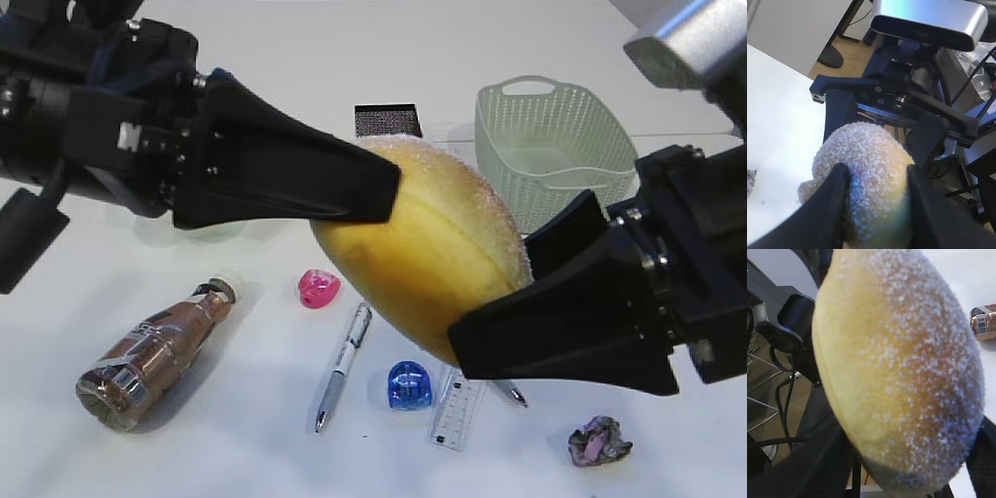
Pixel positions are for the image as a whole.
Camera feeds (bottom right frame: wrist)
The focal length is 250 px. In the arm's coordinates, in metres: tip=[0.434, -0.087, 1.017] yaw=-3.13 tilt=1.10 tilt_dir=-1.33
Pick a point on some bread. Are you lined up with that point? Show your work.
Bread: pixel (899, 363)
Spot straight below the gripper: (907, 416)
Gap right in the image ≈ 0.018 m, ignoring height (the point only appears left of the landing spot because of the viewpoint)
Gap up in the image ≈ -0.004 m
Image right, in the arm's axes = (cos(yaw), sin(yaw)) = (cos(-3.13), sin(-3.13)) = (-1.000, -0.012)
Image up, in the arm's axes = (-sin(yaw), cos(yaw)) = (0.012, -1.000)
Move = gap right × image right + gap up × image up = 0.018 × (-1.000, -0.012) + (-0.004) × (0.012, -1.000) = (-0.018, 0.004) m
New position = tip + move = (0.434, -0.087) + (-0.018, 0.004) = (0.416, -0.083) m
Distance to move = √((-0.018)² + 0.004²) = 0.018 m
Lined up (within 0.02 m)? 0.018 < 0.02, so yes
